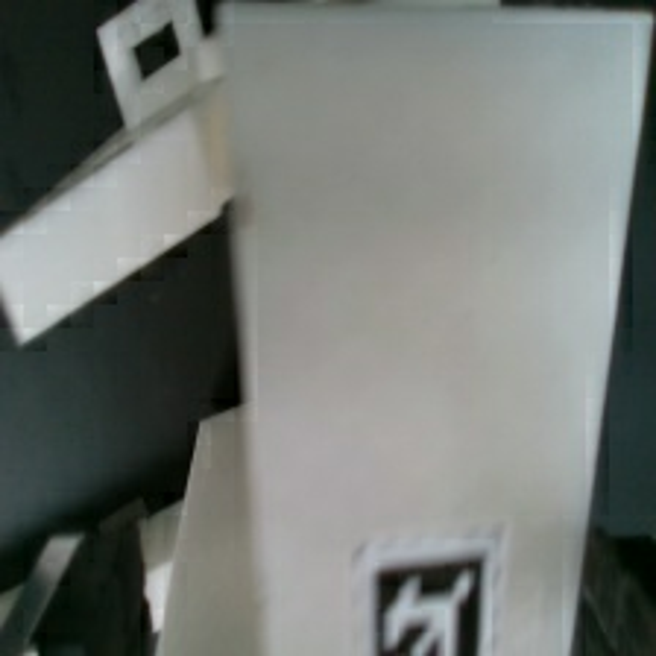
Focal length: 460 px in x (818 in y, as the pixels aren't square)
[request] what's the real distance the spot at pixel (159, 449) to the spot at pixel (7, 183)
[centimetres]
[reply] 9.6
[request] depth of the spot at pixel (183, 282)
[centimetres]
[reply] 22.6
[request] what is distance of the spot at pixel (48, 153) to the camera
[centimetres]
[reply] 19.8
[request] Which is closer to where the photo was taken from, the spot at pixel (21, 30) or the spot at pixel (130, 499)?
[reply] spot at pixel (21, 30)
